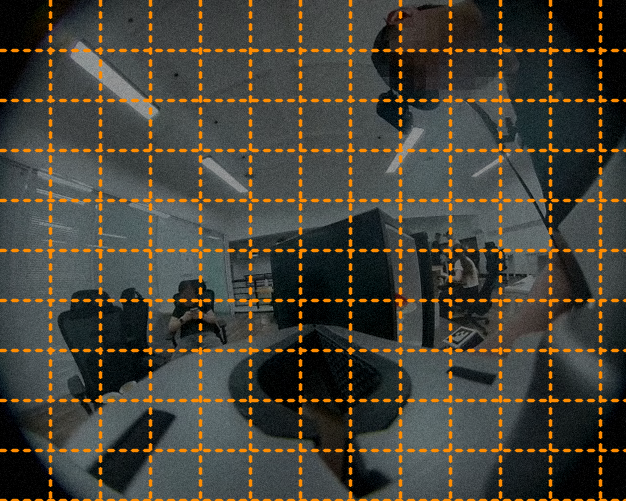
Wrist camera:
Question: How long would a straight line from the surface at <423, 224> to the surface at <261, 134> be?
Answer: 5.0 metres.

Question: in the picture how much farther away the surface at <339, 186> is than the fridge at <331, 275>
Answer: 3.5 metres.

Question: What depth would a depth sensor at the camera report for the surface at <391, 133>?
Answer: 2.5 metres.

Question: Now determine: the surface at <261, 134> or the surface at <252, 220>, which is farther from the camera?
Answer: The surface at <252, 220>.

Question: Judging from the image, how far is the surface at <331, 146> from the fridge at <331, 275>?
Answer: 3.7 metres.

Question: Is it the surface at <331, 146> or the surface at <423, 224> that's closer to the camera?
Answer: The surface at <331, 146>.

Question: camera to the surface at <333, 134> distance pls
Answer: 2.7 metres.

